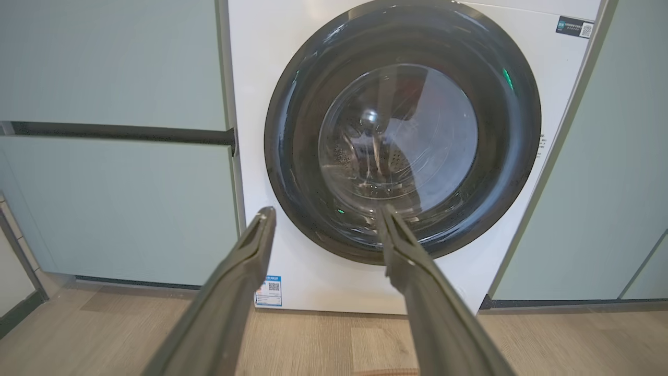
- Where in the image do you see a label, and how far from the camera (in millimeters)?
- (270, 290), 660 mm
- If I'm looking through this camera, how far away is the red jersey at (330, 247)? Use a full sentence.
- The camera can't see the red jersey from here.
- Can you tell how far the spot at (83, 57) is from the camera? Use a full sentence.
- The camera is separated from the spot at (83, 57) by 430 mm.
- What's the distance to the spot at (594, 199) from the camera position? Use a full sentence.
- The spot at (594, 199) appears at a camera distance of 567 mm.
